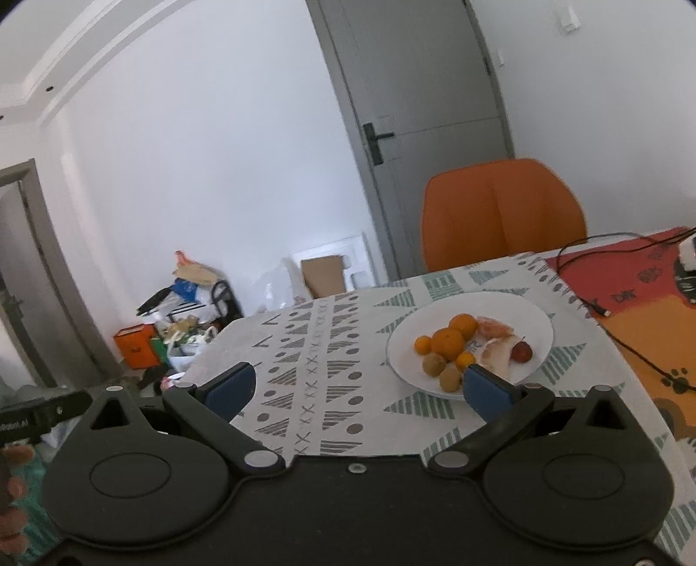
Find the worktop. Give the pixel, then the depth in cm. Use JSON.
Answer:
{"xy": [313, 348], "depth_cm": 50.6}

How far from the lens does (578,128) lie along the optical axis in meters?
0.897

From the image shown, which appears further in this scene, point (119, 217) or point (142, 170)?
point (119, 217)

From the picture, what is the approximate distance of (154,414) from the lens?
2.91 inches

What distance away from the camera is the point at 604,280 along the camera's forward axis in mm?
442

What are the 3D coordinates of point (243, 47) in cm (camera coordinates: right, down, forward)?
(-67.3, -141.3, 143.5)

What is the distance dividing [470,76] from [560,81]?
2.303 feet

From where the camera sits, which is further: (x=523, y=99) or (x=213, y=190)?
(x=213, y=190)

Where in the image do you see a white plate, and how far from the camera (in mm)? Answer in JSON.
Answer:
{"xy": [540, 331], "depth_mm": 348}

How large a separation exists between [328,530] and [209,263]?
7.250 ft

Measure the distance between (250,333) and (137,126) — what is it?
2.023 metres

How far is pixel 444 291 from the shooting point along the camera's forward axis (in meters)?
0.563

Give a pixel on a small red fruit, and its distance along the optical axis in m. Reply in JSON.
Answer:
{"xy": [521, 351], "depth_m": 0.340}

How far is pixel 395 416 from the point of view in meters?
0.341

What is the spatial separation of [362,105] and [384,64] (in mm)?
275

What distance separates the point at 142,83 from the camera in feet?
4.955

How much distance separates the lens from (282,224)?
6.152 ft

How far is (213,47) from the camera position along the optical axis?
142.8 cm

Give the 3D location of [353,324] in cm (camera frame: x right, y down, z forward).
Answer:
(-0.7, 6.1, 54.7)

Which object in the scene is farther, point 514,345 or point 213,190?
point 213,190
